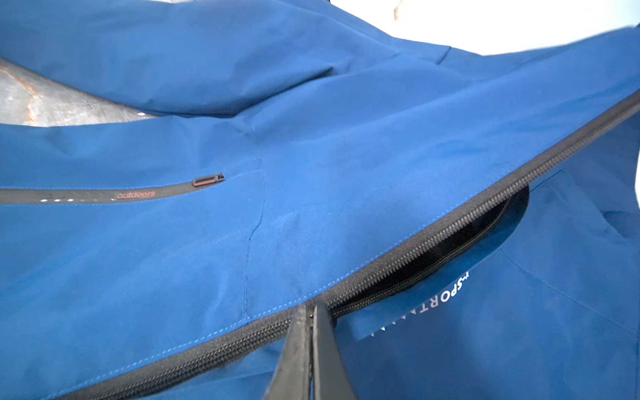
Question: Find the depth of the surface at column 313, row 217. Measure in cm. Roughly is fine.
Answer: 13cm

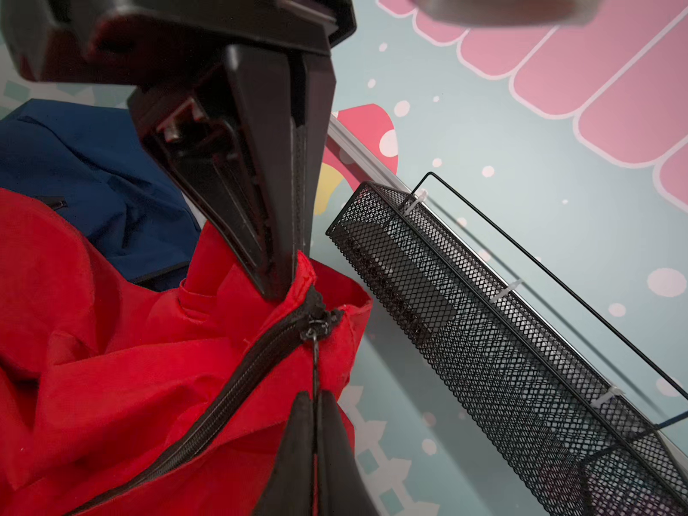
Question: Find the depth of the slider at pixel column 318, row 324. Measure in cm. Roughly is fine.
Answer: 11cm

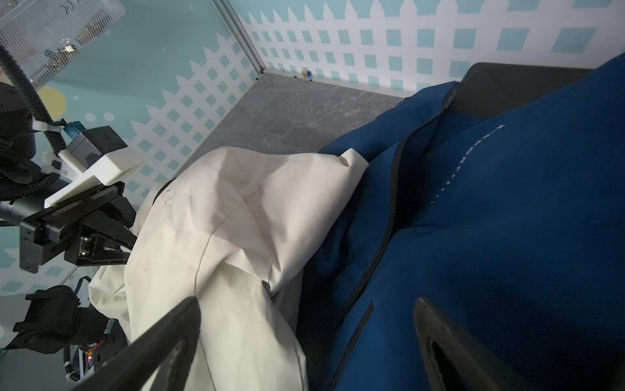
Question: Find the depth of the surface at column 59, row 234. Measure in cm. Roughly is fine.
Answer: 23cm

